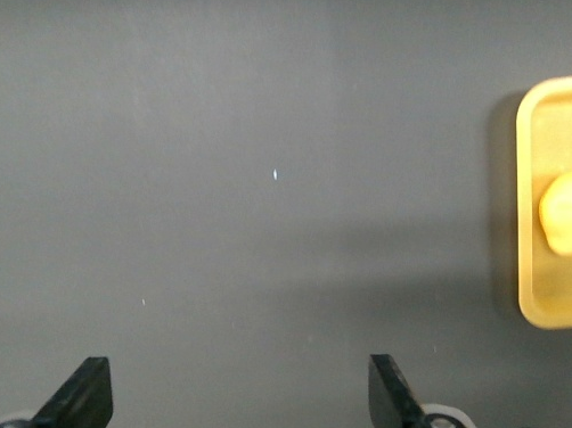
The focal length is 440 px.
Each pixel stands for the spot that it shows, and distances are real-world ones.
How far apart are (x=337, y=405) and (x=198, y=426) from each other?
0.167 m

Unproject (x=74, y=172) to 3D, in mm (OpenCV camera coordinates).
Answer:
(-233, -46, 476)

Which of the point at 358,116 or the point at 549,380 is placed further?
the point at 549,380

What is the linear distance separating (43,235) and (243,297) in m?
0.236

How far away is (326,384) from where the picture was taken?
51.1cm

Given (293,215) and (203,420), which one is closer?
(293,215)

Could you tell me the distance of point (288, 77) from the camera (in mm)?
464

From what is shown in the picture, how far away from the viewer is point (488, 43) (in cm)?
45.9

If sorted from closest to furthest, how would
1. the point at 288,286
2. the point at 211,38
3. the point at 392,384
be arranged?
the point at 392,384, the point at 211,38, the point at 288,286

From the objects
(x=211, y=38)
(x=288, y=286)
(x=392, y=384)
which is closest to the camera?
(x=392, y=384)

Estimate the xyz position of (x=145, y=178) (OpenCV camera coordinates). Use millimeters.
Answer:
(-154, -39, 478)

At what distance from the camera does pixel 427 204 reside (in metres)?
0.483

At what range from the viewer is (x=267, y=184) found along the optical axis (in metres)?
0.479

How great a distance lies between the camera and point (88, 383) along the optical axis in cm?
13.0

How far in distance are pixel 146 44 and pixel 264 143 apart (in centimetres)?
16.2

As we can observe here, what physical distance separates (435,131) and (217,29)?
0.253 m

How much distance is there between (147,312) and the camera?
0.499 meters

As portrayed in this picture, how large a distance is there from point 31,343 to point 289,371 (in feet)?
1.003

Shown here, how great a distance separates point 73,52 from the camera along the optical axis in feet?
1.504

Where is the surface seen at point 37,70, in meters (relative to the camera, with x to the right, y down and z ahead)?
(-0.267, -0.154, 0.461)

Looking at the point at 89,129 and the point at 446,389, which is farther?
the point at 446,389

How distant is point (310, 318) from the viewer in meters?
0.500

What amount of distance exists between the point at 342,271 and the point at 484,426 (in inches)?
9.86
